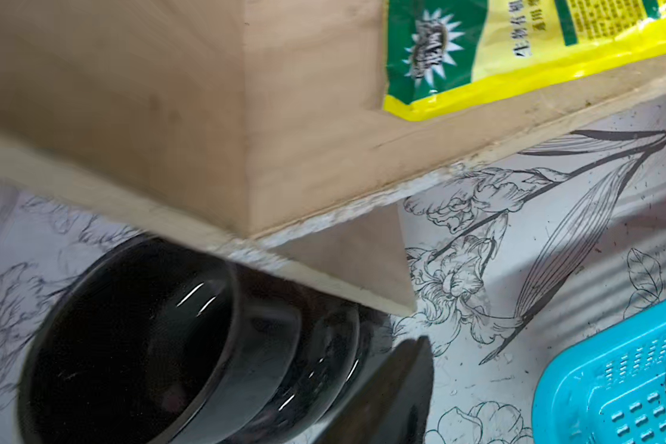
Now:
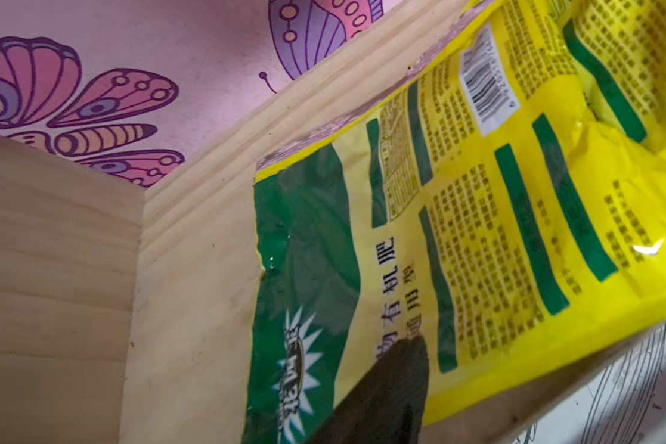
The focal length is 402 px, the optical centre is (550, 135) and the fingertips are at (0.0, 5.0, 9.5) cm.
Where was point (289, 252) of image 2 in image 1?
out of view
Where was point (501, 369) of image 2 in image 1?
[609, 48]
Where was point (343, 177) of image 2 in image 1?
out of view
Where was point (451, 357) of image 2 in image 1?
[573, 39]
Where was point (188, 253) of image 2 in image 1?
out of view
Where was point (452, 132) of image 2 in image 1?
out of view
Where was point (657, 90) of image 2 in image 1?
out of view
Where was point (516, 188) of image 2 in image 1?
out of view
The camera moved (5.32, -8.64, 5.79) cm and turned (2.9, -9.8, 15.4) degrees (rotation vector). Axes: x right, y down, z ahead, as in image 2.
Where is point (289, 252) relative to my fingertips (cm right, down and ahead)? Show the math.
In image 1: out of view, so can't triangulate
Estimated depth ≈ 15.1 cm
Right of the camera ≈ -9.8 cm
Down from the camera ≈ 4.1 cm
From the fingertips = (right, down, depth) - fingertips = (-9.8, 4.1, 15.1) - (0.0, 5.0, 9.5) = (-9.8, -0.9, 5.6) cm
Is that point where the fingertips would close? no
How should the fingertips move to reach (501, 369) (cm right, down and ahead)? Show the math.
In image 1: (609, 48)
Lens distortion: small
Corrected for the turn = (609, 48) rotated by (-2.9, 9.8, -15.4) degrees = (656, 44)
Disparity in y = 44 - 369 = -325 px
Pixels from centre = 44 - 135 = -91 px
Depth = (focal length · move down - pixels from centre · move ahead) / disparity = (402 · (-8.64) - (-91) · 5.79) / (-325) = (-3473.28 - (-526.89)) / (-325) = -2946.39 / (-325) = 9.1 cm
Right of the camera ≈ -1.1 cm
Down from the camera ≈ 4.9 cm
From the fingertips = (right, down, depth) - fingertips = (-1.1, 4.9, 9.1) - (0.0, 5.0, 9.5) = (-1.1, -0.1, -0.4) cm
Is that point where the fingertips would close? yes
